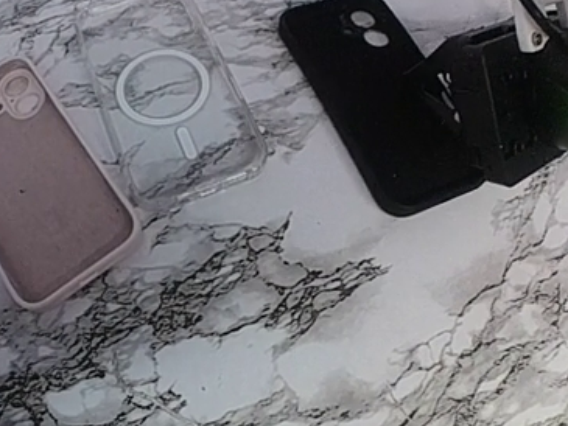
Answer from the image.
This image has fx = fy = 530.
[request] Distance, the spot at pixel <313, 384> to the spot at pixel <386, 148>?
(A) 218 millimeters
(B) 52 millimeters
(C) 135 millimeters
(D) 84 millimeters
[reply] (C)
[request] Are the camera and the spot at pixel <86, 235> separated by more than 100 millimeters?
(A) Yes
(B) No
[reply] (A)
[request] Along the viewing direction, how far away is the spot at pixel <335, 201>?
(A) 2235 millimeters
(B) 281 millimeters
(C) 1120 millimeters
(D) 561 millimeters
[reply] (B)
